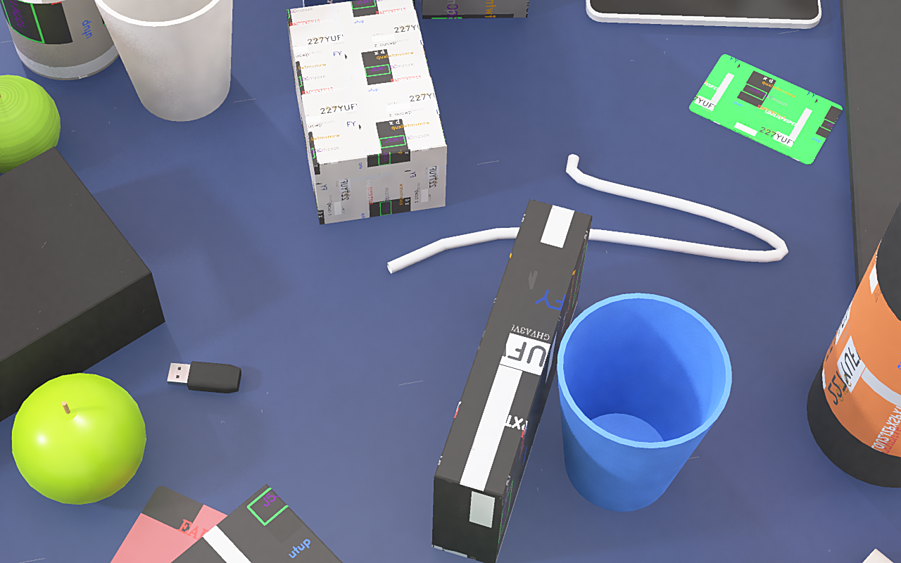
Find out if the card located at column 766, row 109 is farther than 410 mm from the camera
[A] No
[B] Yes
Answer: [B] Yes
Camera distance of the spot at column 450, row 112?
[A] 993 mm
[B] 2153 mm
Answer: [A] 993 mm
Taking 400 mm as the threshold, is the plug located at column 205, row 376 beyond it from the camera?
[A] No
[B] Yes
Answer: [B] Yes
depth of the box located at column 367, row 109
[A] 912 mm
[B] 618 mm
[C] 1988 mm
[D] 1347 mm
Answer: [A] 912 mm
